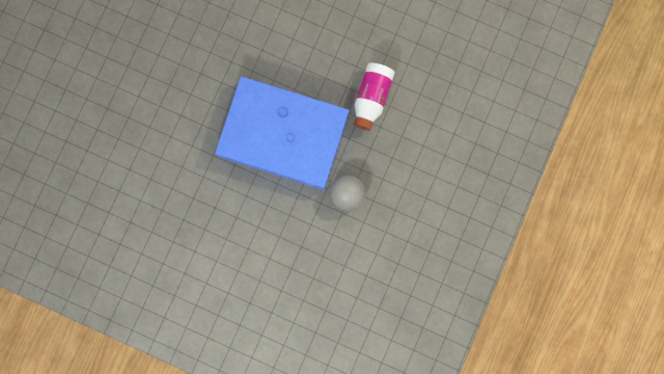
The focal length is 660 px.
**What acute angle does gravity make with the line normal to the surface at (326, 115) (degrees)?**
0 degrees

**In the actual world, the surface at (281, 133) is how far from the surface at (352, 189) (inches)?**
5.8 in

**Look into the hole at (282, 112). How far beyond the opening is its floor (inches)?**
0.2 in

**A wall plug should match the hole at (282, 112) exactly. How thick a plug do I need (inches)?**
0.7 in

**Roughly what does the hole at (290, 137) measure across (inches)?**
0.6 in

